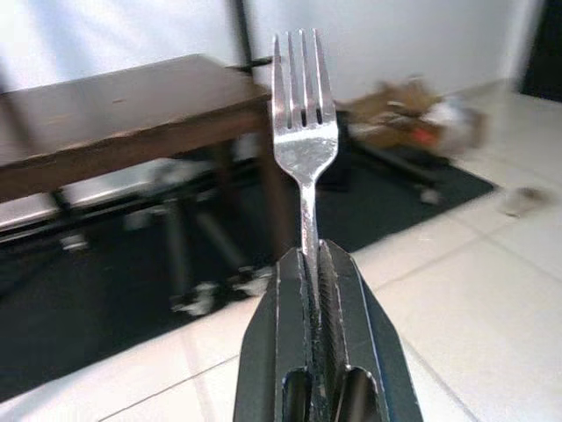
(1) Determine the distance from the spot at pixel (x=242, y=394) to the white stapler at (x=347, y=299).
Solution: not in frame
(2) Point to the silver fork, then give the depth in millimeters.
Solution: (x=304, y=132), 131 mm
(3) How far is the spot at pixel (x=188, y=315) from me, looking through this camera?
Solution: ~1033 mm
